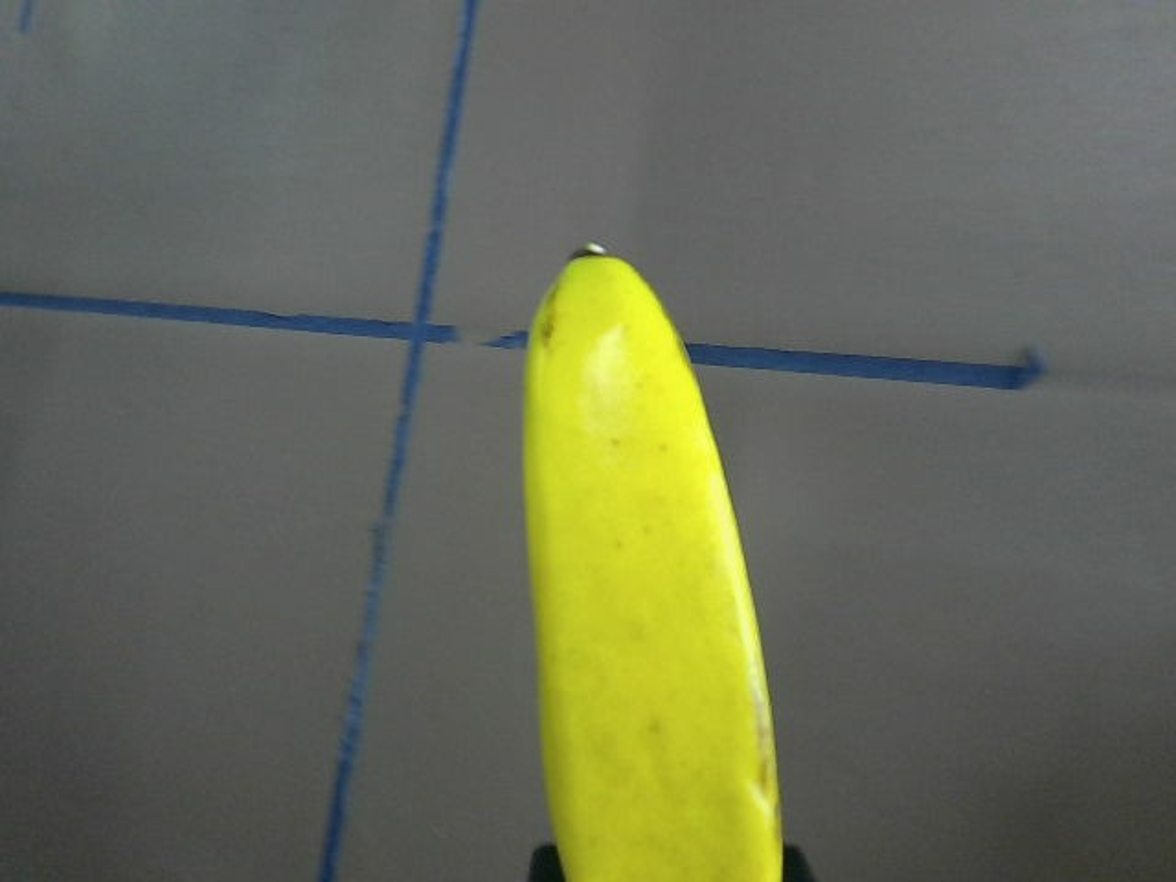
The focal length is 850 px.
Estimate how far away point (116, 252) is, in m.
0.604
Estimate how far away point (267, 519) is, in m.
0.512
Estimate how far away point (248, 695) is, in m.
0.497
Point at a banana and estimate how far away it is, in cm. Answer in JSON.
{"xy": [655, 712], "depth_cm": 12.3}
